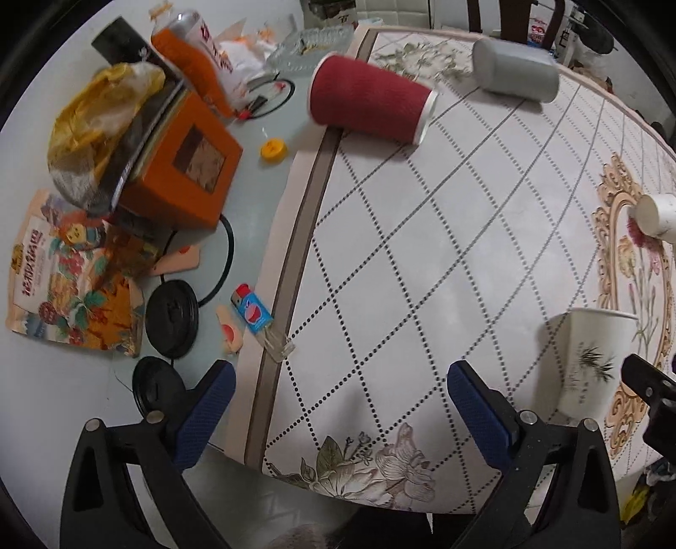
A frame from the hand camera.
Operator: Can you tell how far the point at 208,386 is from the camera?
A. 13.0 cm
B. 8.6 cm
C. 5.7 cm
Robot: B
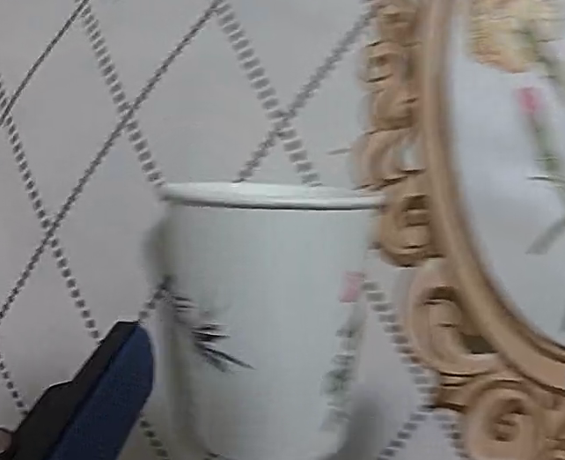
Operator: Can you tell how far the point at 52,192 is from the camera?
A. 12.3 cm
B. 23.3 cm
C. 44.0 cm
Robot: B
